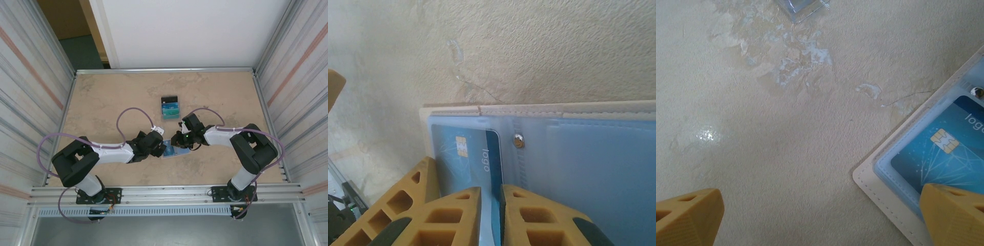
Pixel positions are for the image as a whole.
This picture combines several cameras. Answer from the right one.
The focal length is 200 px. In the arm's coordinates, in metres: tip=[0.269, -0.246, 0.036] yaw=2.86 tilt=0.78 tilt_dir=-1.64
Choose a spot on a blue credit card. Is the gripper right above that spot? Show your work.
Blue credit card: pixel (943, 159)
Spot straight below the gripper: (827, 192)
Offset right in the picture ≈ 0.060 m
Offset up in the picture ≈ 0.017 m
Picture right, in the arm's axes = (cos(yaw), sin(yaw)) = (cos(2.86), sin(2.86)) = (-0.961, 0.278)
Picture up, in the arm's axes = (-sin(yaw), cos(yaw)) = (-0.278, -0.961)
Move = offset right · picture right + offset up · picture up = 0.060 · (-0.961, 0.278) + 0.017 · (-0.278, -0.961) = (-0.062, 0.000) m
Target = tip + move = (0.269, -0.246) + (-0.062, 0.000) = (0.207, -0.246) m
Distance to move = √((-0.062)² + 0.000²) = 0.062 m
Lined up (within 0.02 m)? 0.062 ≥ 0.02, so no
